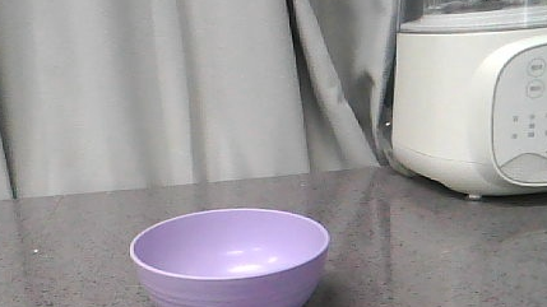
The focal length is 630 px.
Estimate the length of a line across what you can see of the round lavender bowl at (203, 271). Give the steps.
Actual size ≈ 11.5 cm
Edge pixels: (137, 271), (321, 271)
Size in pixels = 321 - 137 = 184 px
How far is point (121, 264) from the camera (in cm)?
55.4
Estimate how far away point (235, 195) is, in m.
0.732
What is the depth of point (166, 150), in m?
0.796
